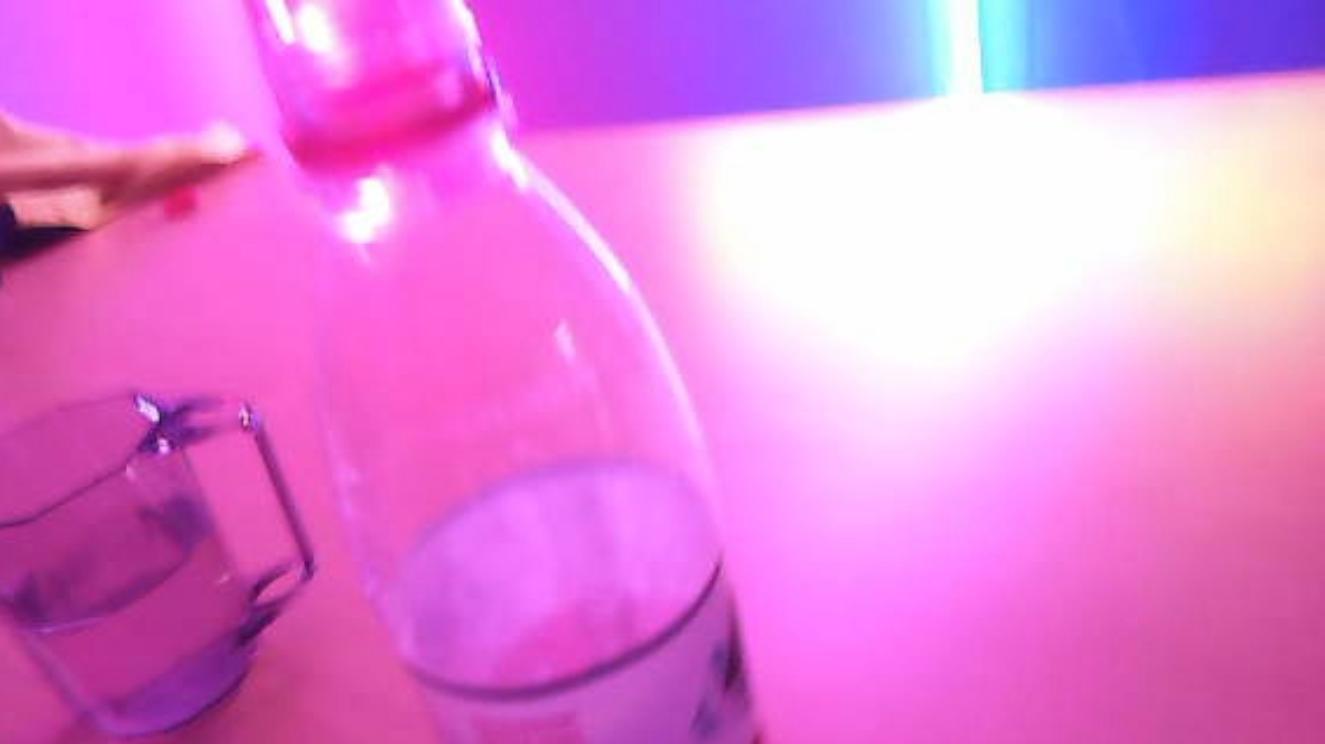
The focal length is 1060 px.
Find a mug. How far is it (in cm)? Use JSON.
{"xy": [111, 572], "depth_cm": 34.4}
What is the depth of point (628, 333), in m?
0.175
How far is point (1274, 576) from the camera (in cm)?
32.0
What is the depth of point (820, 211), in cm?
62.6
